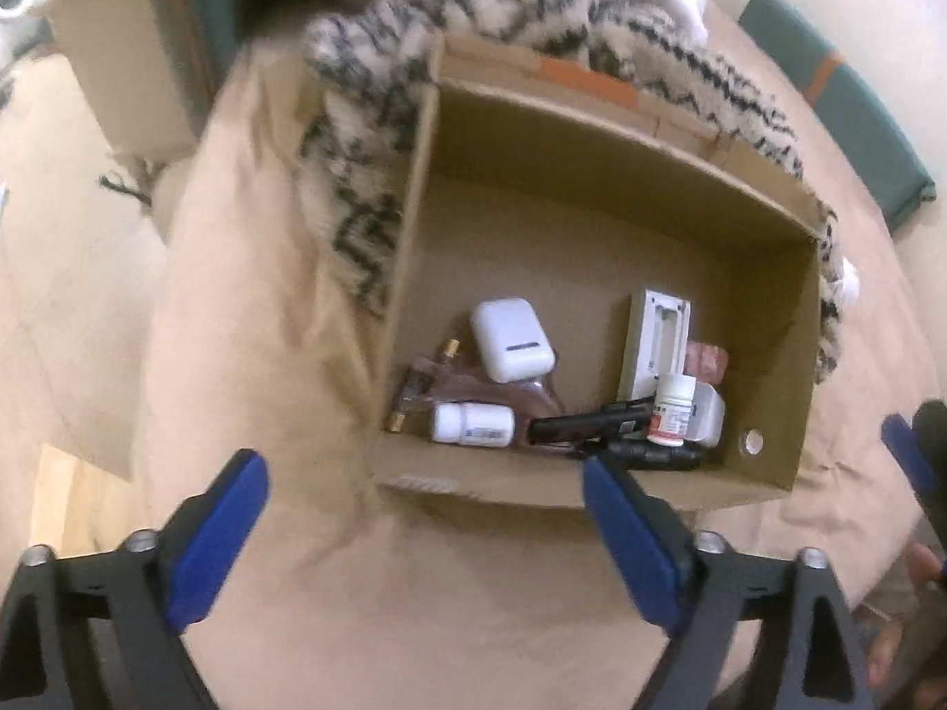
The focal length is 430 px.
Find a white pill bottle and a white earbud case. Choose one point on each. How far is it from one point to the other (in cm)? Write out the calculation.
White pill bottle: at (473, 423), depth ~ 25.2 cm
White earbud case: at (512, 339), depth ~ 24.9 cm
Difference in the image plane ~ 5.6 cm
Depth difference = 25.2 - 24.9 = 0.3 cm
Straight-line distance = sqrt(difference in the image plane**2 + depth difference**2) = sqrt(5.6**2 + 0.3**2) = 5.6 cm
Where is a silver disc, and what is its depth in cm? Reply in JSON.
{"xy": [755, 440], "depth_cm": 24.4}
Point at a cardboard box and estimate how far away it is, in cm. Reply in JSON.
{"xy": [568, 492], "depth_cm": 19.3}
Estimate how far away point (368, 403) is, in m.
0.264
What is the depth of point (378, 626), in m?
0.214
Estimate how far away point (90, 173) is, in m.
0.848
